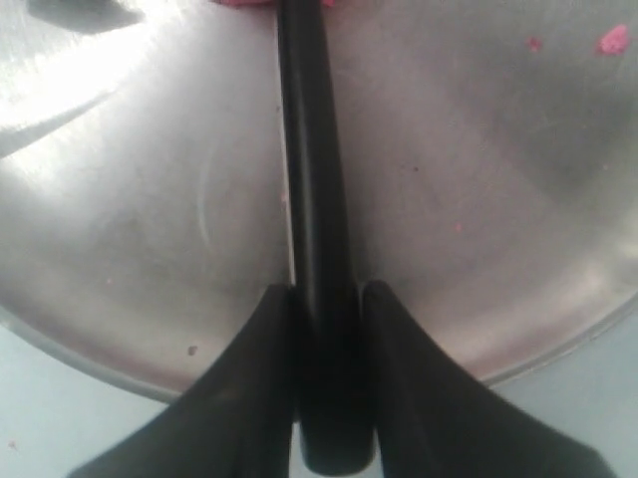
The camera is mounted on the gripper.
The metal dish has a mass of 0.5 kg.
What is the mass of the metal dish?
The metal dish has a mass of 0.5 kg.
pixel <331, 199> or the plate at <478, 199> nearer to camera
pixel <331, 199>
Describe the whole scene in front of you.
A round, silvery metal dish sits on a pale surface and fills most of the view. My dark gripper fingers are holding a long black handle that stretches up across the dish. Some pink material is visible at the top edge, with small pink bits scattered on the metal.
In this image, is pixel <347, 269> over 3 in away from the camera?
yes
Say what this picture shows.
Dark gripper fingers hold a long black handle over a round, shiny metal dish with bits of pink material on it.
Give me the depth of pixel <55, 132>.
5.5 in
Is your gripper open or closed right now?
My gripper is closed around a long dark handle.
